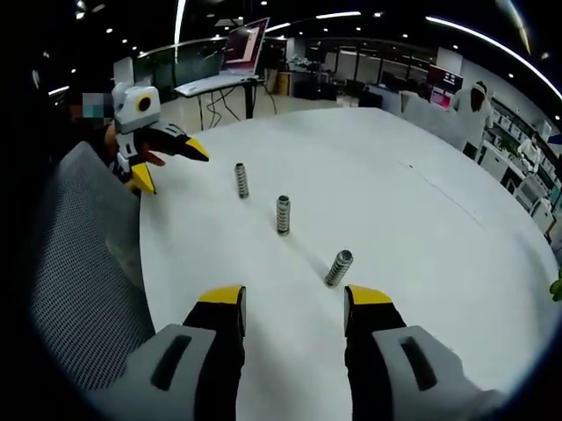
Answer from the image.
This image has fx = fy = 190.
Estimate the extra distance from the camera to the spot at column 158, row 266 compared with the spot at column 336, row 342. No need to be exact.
5 centimetres

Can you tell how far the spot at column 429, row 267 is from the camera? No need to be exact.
20 centimetres

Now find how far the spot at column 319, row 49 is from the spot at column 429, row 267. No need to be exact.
571 centimetres

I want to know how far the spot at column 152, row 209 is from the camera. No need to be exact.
27 centimetres

